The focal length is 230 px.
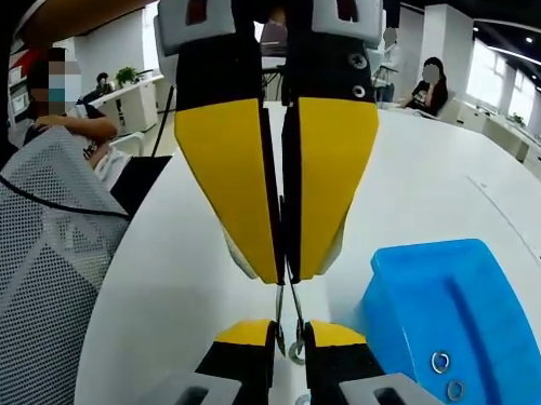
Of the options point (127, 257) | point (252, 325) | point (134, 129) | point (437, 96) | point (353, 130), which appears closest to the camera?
point (353, 130)

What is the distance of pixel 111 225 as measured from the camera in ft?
0.74

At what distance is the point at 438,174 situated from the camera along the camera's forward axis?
1.086 ft

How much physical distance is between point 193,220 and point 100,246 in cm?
11.9

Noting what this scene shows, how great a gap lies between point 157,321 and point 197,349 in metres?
0.04

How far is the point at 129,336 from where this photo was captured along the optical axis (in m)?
0.13

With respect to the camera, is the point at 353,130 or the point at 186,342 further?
the point at 186,342

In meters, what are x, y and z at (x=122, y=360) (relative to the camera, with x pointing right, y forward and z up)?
(-0.118, 0.116, -0.116)

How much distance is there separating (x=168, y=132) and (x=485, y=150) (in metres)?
3.17

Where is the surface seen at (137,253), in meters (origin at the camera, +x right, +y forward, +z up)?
(-0.139, 0.205, -0.049)

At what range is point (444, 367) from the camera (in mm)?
98

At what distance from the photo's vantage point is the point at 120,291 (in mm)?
168

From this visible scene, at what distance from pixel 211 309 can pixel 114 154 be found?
833 millimetres

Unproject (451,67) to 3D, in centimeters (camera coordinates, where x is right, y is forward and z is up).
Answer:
(309.1, 256.5, 252.6)

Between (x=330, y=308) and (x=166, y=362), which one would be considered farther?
(x=330, y=308)

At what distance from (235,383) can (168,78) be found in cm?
9.5

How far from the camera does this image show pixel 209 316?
0.508 feet

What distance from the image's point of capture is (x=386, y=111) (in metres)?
0.68

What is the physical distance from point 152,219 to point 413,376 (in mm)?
283

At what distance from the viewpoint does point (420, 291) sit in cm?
15.8

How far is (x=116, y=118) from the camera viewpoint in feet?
9.13

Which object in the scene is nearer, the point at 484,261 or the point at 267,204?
the point at 267,204

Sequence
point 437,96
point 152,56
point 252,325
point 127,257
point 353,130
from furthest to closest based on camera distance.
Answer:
point 152,56, point 437,96, point 127,257, point 252,325, point 353,130
